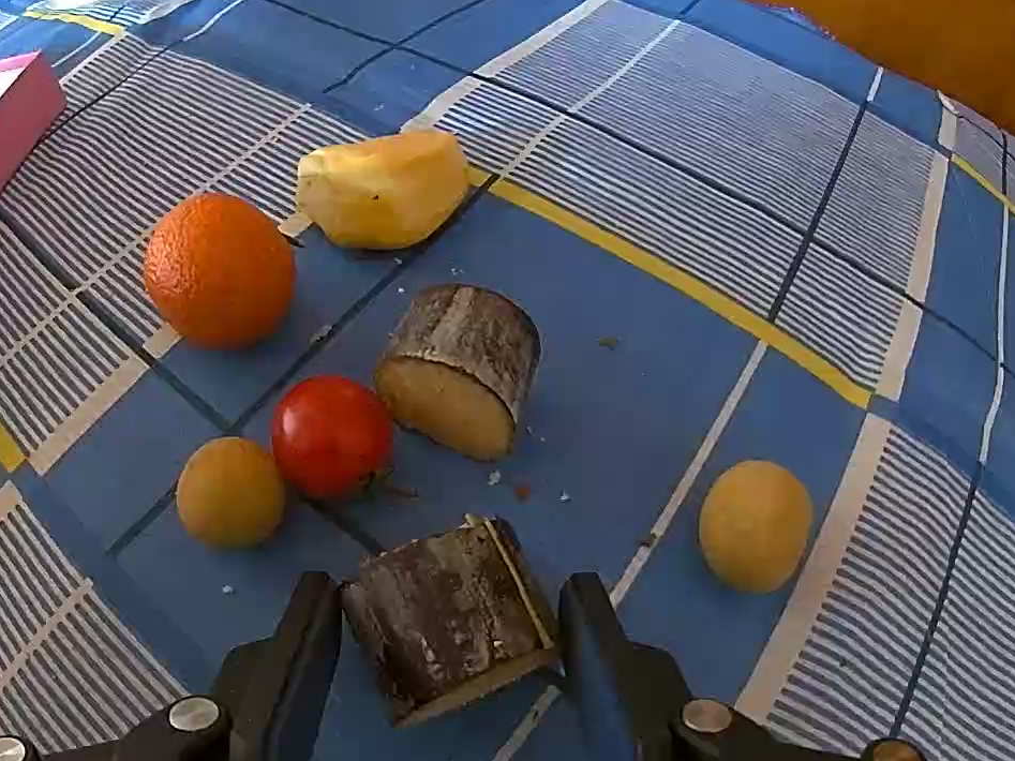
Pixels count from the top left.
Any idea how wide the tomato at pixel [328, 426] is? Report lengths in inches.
Something like 1.0 inches.

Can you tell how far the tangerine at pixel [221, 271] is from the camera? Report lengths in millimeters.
I'd say 145 millimeters.

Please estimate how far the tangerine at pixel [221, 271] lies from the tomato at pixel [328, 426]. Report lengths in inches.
Somewhere around 1.8 inches.

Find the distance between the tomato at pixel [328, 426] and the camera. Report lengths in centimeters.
Depth: 13.5 centimeters.

